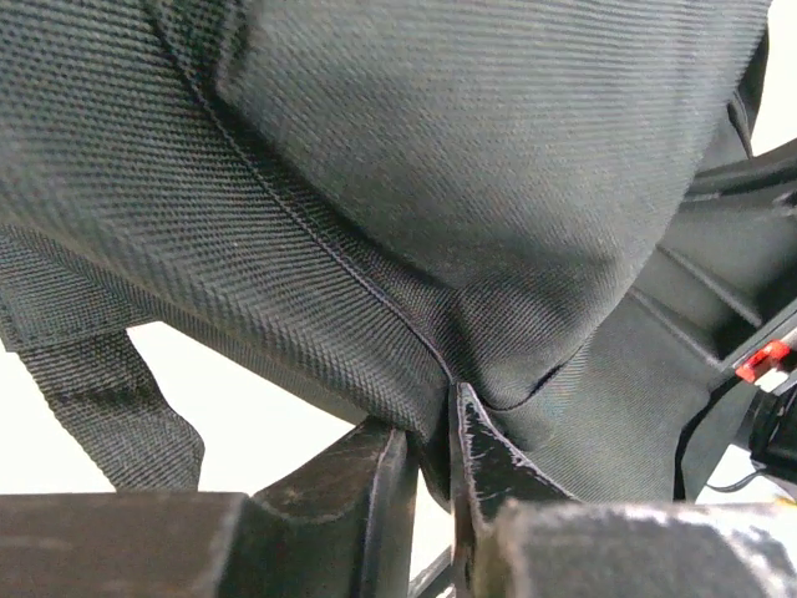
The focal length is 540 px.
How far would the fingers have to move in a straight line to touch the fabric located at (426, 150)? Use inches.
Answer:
3.0 in
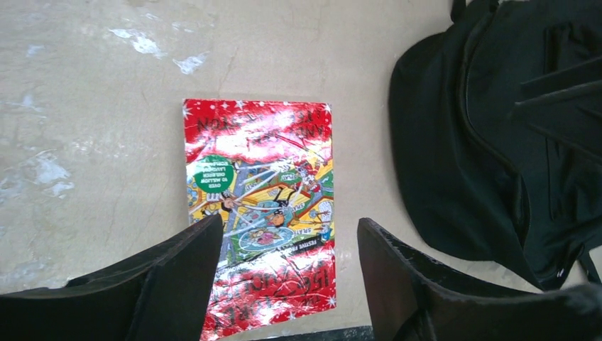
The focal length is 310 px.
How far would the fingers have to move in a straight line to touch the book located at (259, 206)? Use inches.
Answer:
4.7 in
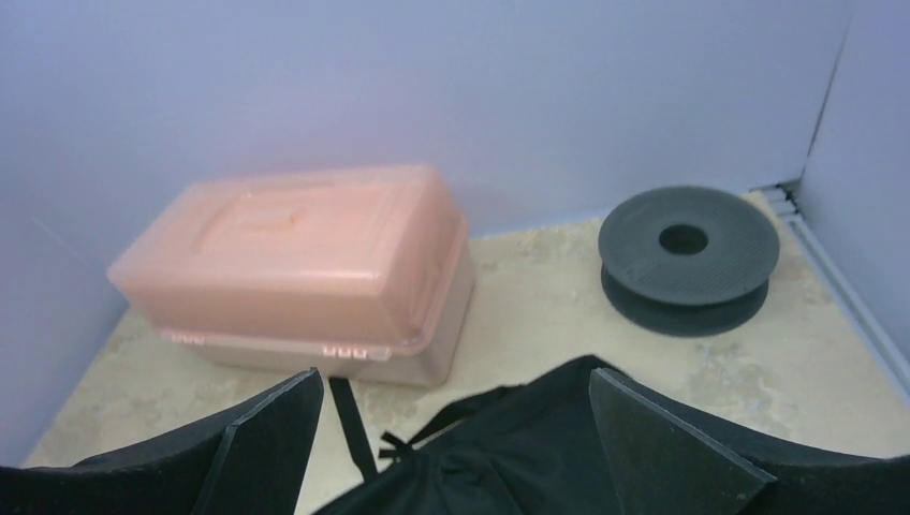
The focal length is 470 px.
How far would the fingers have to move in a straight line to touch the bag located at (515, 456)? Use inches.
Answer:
12.1 in
